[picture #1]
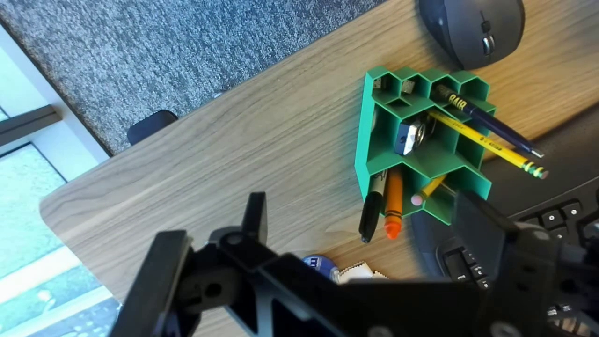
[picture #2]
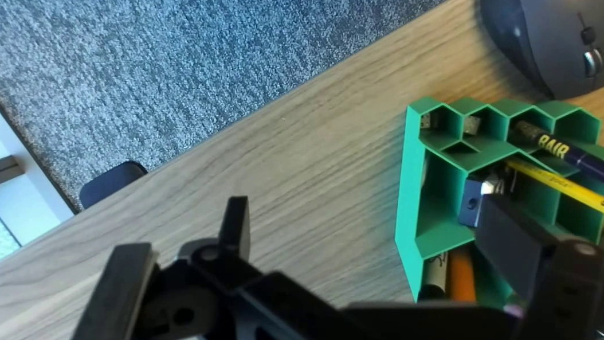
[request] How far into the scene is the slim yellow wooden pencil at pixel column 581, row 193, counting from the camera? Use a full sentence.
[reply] Along the camera's viewing axis, the slim yellow wooden pencil at pixel column 581, row 193 is 22.2 cm out.
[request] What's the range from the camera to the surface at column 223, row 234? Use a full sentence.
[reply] The estimated depth of the surface at column 223, row 234 from the camera is 12.6 cm.
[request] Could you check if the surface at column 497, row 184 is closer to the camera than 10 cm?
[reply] No
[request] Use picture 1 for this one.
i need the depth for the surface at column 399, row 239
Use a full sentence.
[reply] The surface at column 399, row 239 has a depth from the camera of 42.4 cm.
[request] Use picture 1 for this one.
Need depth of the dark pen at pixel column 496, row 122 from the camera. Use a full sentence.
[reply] Relative to the camera, the dark pen at pixel column 496, row 122 sits at a depth of 26.5 cm.
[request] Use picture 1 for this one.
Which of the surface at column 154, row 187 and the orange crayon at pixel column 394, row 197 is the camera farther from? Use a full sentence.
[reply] For the surface at column 154, row 187 versus the orange crayon at pixel column 394, row 197, the deeper object is the surface at column 154, row 187.
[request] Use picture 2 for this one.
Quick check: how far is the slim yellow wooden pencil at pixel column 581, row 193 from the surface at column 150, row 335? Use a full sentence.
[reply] The real-world distance between the slim yellow wooden pencil at pixel column 581, row 193 and the surface at column 150, row 335 is approximately 21.9 cm.
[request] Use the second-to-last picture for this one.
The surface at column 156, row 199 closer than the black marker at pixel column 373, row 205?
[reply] No
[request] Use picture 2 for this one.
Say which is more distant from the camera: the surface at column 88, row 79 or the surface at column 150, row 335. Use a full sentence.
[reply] Out of the surface at column 88, row 79 and the surface at column 150, row 335, the one further from the camera is the surface at column 88, row 79.
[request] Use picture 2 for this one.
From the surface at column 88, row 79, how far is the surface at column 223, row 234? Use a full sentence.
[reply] As the crow flies, the surface at column 88, row 79 to the surface at column 223, row 234 is 112.8 cm.
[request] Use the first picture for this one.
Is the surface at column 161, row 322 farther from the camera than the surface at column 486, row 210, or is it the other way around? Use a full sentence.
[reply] Between the surface at column 161, row 322 and the surface at column 486, row 210, the object deeper in the scene is the surface at column 486, row 210.
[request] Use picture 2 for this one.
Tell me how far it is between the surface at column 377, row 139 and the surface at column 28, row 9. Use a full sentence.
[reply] The straight-line distance between the surface at column 377, row 139 and the surface at column 28, row 9 is 113.4 cm.
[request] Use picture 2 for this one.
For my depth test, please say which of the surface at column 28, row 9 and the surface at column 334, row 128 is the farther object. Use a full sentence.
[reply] Between the surface at column 28, row 9 and the surface at column 334, row 128, the greater distance from the camera belongs to the surface at column 28, row 9.
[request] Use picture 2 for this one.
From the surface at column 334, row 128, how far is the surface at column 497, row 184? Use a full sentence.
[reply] The vector from the surface at column 334, row 128 to the surface at column 497, row 184 has a length of 11.5 cm.
